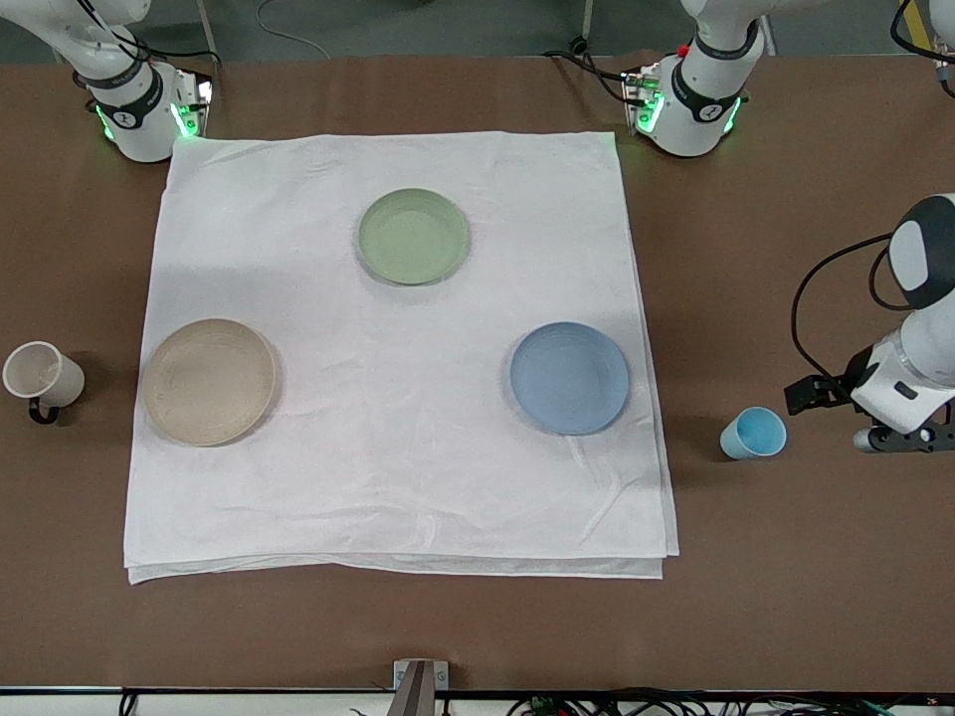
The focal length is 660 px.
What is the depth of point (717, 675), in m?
0.955
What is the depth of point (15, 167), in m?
1.295
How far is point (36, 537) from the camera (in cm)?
104.6
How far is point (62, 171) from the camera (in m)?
1.291
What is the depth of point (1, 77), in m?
1.374
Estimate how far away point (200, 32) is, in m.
2.485
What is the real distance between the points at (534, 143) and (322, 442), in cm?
70.8
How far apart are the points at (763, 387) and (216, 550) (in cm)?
93.5
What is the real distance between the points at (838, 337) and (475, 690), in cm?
85.2
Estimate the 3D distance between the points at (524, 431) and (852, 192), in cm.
80.1
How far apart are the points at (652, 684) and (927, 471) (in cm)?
57.4
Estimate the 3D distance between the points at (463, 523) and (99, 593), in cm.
57.1
